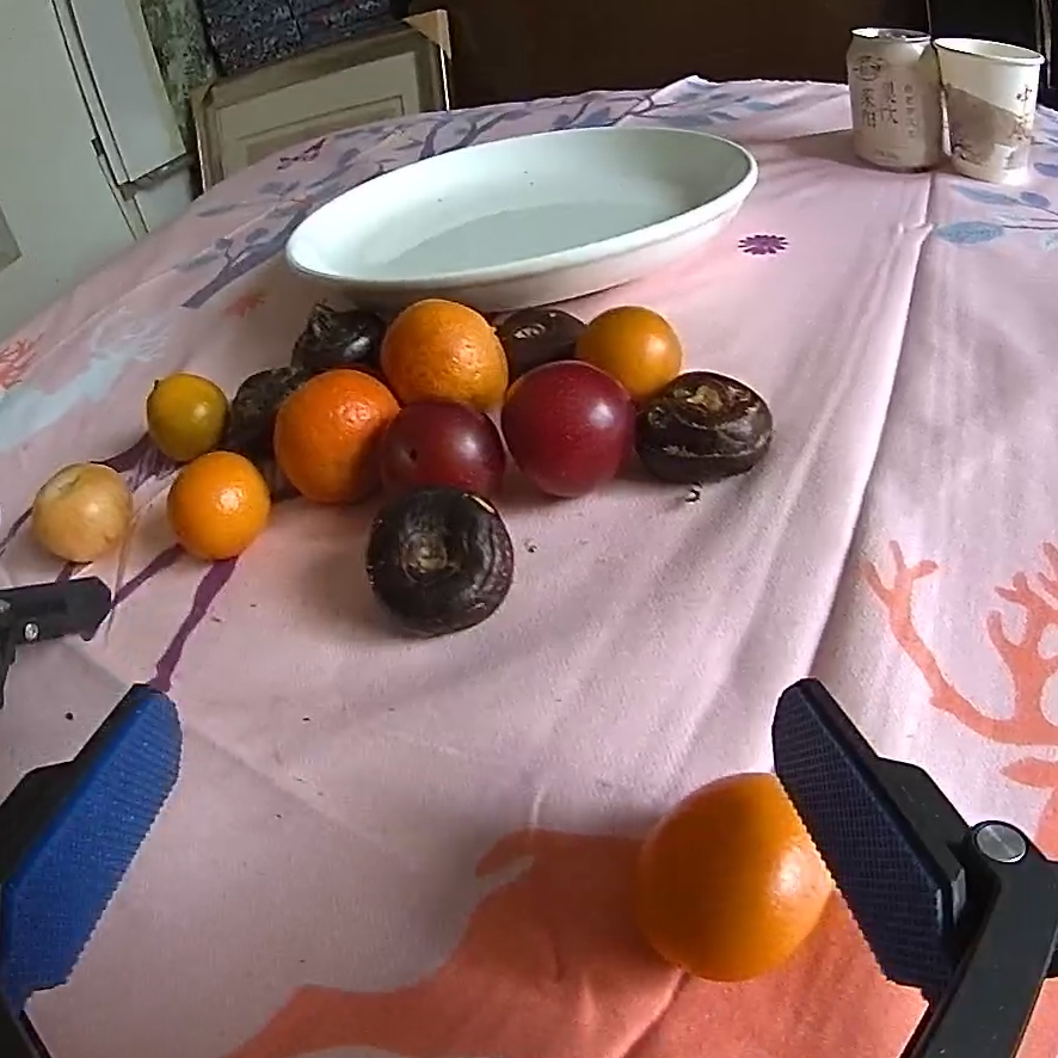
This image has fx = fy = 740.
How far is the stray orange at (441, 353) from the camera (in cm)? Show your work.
Actual span ≈ 4.3 cm
Endpoints: (381, 348), (506, 359)
Span in the image = √((506 - 381)² + (359 - 348)²) = 125 px
Distance = focal length × actual span / span in the image = 740 × 4.3 / 125 = 25.5 cm
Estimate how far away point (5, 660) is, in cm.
17.3
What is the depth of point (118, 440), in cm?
34.3
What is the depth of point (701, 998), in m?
0.108
